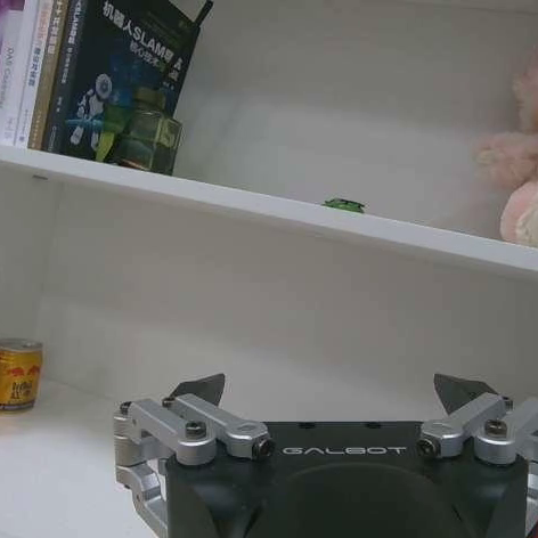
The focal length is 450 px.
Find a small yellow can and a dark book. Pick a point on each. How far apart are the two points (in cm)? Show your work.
Small yellow can: at (17, 359), depth ≈ 59.8 cm
Dark book: at (124, 46), depth ≈ 58.0 cm
Offset across the image ≈ 43.8 cm
Depth offset = 59.8 − 58.0 = 1.8 cm
Total distance = √(offset across the image² + depth offset²) = √(43.8² + 1.8²) = 43.8 cm
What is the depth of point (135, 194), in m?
0.546
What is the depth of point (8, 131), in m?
0.543
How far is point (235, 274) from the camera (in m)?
0.676
